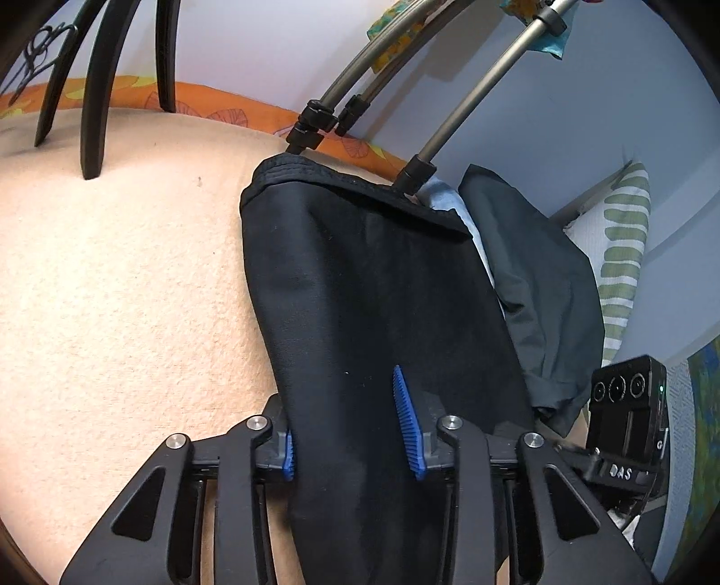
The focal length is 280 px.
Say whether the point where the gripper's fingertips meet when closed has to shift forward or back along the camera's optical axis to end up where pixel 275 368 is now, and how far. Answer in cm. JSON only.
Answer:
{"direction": "back", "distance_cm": 3.6}

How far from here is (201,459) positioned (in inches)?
2.54

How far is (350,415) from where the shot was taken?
0.304ft

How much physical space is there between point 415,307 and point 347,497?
106 millimetres

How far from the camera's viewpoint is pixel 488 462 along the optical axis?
61mm

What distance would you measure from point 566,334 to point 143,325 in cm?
34.0

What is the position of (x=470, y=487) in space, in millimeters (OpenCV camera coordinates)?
(28, 45, 53)

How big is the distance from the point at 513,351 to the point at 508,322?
0.106 feet

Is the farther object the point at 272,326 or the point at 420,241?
the point at 420,241

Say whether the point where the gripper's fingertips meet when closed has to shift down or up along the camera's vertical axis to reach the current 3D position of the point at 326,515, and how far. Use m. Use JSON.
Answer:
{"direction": "down", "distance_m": 0.037}

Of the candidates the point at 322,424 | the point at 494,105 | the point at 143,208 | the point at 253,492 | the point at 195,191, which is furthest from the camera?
the point at 494,105

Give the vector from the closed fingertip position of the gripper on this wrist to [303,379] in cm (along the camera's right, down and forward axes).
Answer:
(-1.7, -0.8, -3.8)

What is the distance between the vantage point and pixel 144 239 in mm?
103

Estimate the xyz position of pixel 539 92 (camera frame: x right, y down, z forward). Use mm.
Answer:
(245, -278, 234)

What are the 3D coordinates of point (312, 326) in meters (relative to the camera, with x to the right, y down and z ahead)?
(-0.015, 0.009, 0.098)

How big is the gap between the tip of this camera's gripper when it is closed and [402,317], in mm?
40

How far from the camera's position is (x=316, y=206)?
0.123 metres

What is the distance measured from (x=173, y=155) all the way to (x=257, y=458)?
17.3cm

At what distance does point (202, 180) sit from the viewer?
13.6cm

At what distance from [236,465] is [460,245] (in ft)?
0.633

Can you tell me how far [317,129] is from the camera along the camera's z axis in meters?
0.176

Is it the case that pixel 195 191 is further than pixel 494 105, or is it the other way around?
pixel 494 105

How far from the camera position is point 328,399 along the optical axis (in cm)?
9.1

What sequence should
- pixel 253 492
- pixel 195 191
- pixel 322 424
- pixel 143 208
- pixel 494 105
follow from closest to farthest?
pixel 253 492 → pixel 322 424 → pixel 143 208 → pixel 195 191 → pixel 494 105

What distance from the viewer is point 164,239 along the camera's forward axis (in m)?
0.110

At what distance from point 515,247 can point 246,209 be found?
0.737 feet

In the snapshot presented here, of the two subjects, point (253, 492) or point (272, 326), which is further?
point (272, 326)
